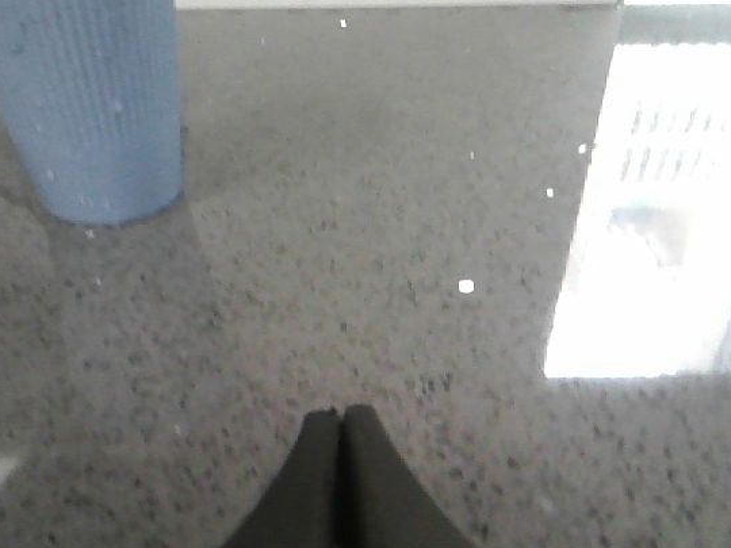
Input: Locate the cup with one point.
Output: 73,89
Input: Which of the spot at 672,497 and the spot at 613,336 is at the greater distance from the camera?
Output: spot at 613,336
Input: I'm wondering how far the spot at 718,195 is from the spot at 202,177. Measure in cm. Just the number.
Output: 22.1
